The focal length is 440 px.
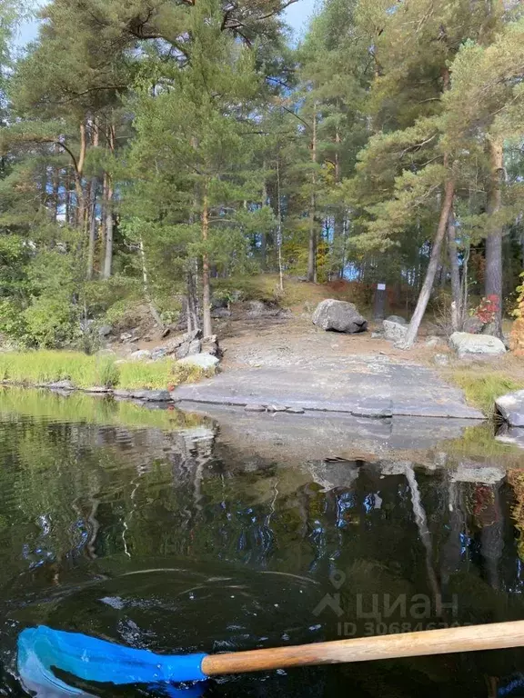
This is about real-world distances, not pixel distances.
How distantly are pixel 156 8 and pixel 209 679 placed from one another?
15445mm

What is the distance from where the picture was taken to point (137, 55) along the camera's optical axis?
1442 cm

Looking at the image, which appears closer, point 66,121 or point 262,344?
point 262,344

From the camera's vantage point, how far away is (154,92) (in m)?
14.1

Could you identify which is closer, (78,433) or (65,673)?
(65,673)

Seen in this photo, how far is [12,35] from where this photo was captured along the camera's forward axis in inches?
701

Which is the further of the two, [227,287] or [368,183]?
[227,287]

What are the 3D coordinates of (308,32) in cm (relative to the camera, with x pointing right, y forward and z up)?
(216, 2030, 1459)

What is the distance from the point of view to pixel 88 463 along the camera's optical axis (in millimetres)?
5723

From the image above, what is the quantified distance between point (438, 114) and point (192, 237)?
313 inches

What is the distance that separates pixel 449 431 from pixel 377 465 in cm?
289

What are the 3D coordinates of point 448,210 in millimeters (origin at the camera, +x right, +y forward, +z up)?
(5459, 12938, 4071)

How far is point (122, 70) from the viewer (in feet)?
46.5

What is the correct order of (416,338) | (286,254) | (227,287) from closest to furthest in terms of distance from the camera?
(416,338) < (227,287) < (286,254)

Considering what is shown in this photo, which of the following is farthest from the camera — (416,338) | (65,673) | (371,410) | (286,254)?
(286,254)

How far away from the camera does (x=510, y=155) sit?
20.7 meters

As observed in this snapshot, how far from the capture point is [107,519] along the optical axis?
12.9 feet

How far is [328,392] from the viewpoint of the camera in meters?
10.1

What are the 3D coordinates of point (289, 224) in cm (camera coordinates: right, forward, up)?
(135, 2148, 609)

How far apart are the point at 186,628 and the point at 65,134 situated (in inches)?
809

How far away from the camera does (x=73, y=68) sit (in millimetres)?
13312

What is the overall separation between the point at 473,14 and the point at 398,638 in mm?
14832

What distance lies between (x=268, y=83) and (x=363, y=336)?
37.8 feet
